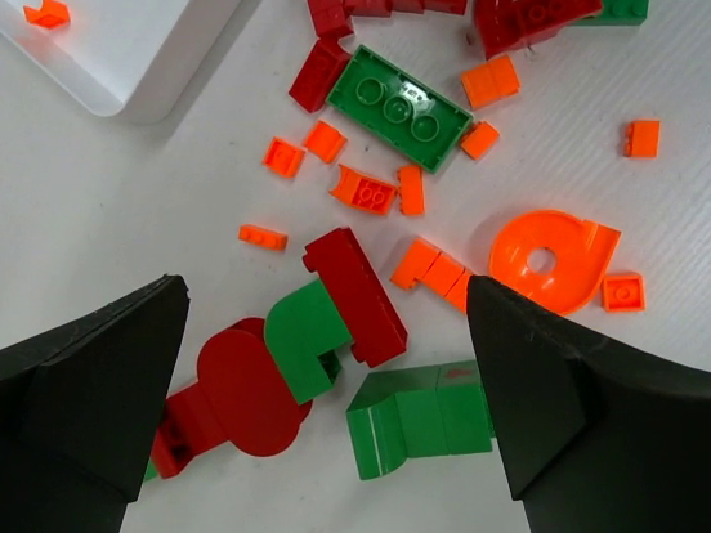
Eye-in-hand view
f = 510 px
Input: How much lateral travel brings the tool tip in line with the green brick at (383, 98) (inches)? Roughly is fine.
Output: right by 1 inch
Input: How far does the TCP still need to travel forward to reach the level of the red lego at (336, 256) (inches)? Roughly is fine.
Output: 2 inches
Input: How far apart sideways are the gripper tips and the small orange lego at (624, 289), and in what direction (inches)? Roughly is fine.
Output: right by 5 inches
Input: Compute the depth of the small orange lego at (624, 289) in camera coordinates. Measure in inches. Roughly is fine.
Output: 9 inches
